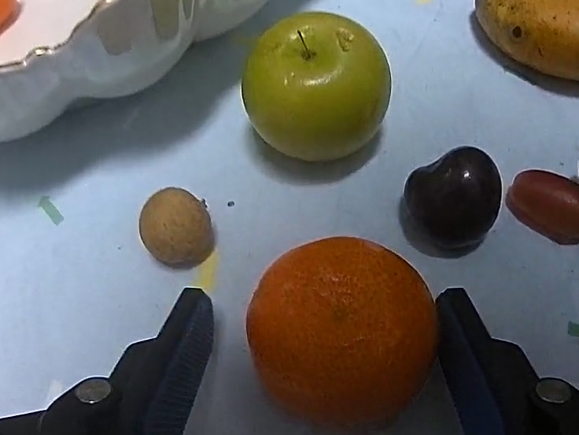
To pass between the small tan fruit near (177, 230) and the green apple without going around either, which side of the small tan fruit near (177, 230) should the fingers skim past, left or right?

Right.

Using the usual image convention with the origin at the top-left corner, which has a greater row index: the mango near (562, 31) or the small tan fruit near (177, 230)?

The small tan fruit.

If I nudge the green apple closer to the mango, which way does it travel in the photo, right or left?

Right.

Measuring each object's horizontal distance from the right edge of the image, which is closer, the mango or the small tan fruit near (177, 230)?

The mango.

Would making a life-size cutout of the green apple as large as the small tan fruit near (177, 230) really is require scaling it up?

No.

